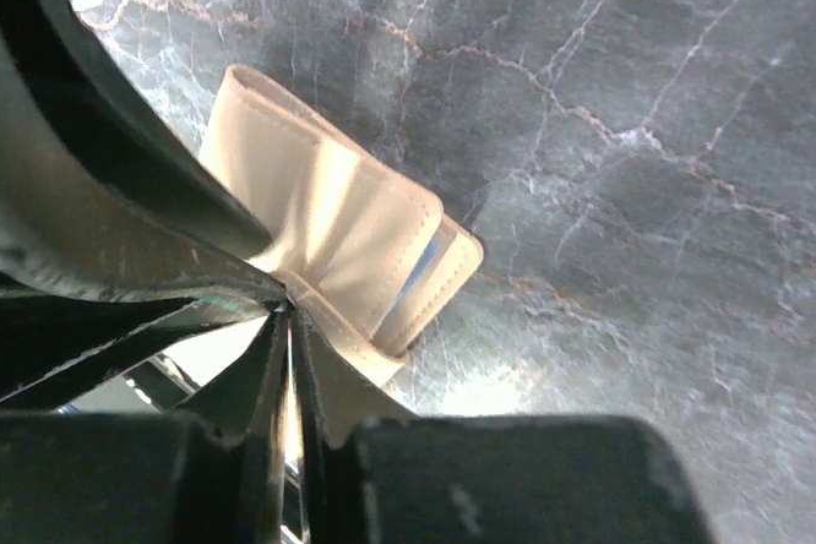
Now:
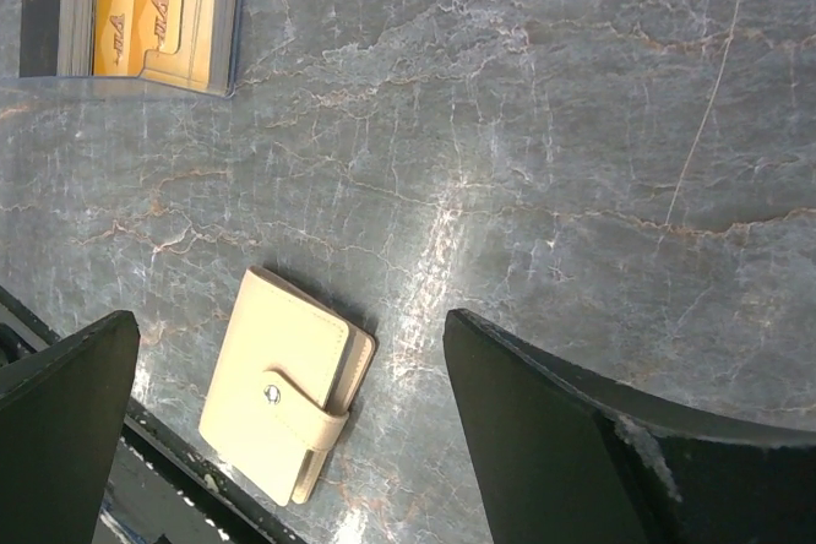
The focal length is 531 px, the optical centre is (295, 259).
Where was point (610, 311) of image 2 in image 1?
out of view
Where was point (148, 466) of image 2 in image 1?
hidden
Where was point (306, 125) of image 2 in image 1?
out of view
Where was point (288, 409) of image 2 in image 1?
hidden
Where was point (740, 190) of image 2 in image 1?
out of view
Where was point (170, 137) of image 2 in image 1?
out of view
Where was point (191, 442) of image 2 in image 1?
hidden
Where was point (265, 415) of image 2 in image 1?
hidden
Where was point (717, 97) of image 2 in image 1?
out of view
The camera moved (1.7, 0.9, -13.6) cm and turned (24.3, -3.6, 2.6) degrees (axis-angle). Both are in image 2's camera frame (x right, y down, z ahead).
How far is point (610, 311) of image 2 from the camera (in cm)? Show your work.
Same point in image 1: out of view, so can't triangulate
Depth by eye: about 19.2 cm
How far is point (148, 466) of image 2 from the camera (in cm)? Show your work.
Same point in image 1: hidden, so can't triangulate
Depth by eye: about 36.4 cm
